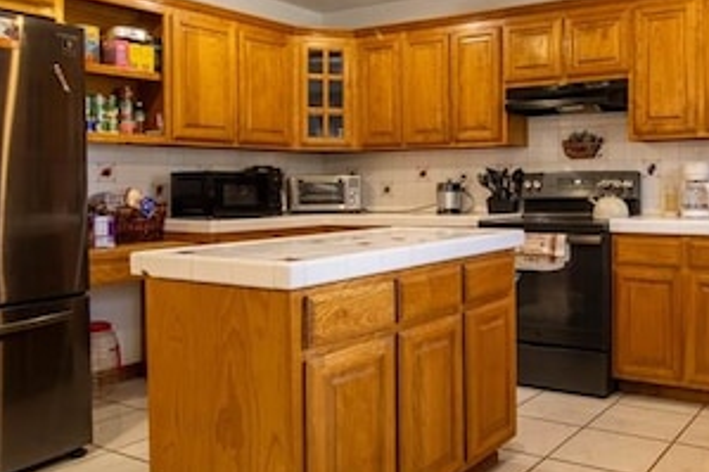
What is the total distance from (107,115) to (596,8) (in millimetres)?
2723

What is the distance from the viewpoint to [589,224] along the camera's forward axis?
11.6 feet

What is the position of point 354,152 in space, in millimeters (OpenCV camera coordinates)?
(30, -617, 5340)

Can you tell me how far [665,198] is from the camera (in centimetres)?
396

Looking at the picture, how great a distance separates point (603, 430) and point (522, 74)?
212 cm

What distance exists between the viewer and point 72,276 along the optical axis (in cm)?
310

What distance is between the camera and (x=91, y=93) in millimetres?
4151

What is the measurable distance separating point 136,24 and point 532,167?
2.50 meters

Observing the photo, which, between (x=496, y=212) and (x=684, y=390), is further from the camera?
(x=496, y=212)

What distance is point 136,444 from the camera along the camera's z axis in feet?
10.9

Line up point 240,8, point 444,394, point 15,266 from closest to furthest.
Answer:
point 444,394 → point 15,266 → point 240,8

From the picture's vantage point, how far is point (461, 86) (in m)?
4.44

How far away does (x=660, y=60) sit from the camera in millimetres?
3621

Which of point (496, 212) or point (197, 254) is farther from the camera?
point (496, 212)

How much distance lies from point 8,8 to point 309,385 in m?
2.10

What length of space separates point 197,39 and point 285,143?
33.9 inches

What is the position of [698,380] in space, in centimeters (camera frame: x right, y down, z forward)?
(168, 71, 331)

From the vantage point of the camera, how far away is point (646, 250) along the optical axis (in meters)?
3.44

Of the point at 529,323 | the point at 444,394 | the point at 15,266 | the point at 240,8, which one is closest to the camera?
the point at 444,394

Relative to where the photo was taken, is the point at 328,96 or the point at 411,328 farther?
the point at 328,96

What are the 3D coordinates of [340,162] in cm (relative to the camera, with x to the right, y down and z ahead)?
(-8, -57, 553)

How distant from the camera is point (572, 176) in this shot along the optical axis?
13.9 feet

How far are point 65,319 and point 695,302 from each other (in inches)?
110
